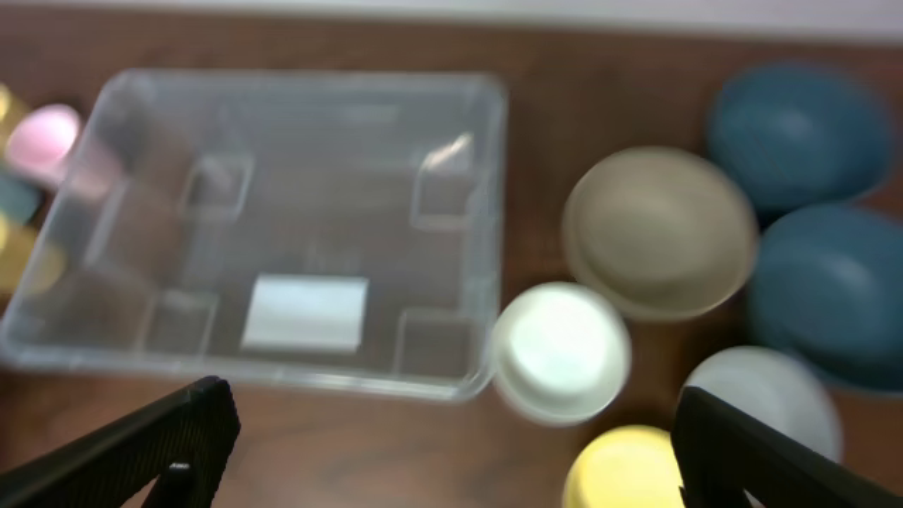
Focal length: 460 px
Prompt: Considering only horizontal position, should the yellow cup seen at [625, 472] be moved right or left to be centred in the frame?
Response: Left.

Prompt: Which way in the image should the gripper move, vertically, to back off from the yellow cup? Reply with up or down.
Response: Up.

Prompt: Is the small white bowl seen at [559, 332] down or up from the yellow cup as it appears in the image?
Response: Up.

Prompt: As seen in the frame, on which horizontal side of the small white bowl seen at [559, 332] are the fingertips?
Response: Left.

